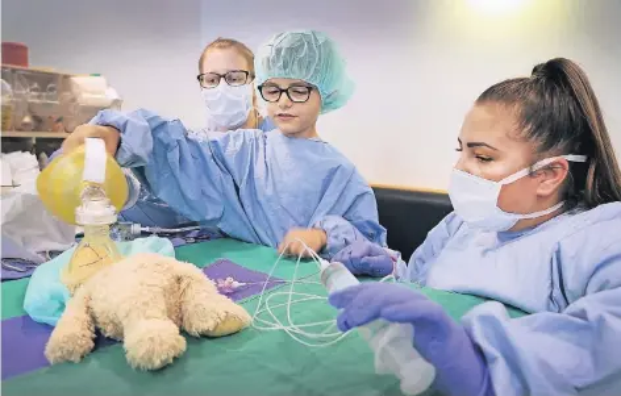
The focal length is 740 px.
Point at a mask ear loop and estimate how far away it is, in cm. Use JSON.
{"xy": [541, 166], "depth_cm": 107.9}
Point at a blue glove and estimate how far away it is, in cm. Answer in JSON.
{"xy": [426, 333], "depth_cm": 78.6}
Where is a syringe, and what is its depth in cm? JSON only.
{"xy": [386, 338], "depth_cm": 80.3}
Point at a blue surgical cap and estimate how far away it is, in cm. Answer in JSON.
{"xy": [307, 65], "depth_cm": 149.4}
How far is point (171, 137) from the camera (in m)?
1.376
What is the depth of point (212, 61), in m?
1.786
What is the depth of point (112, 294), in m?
0.895
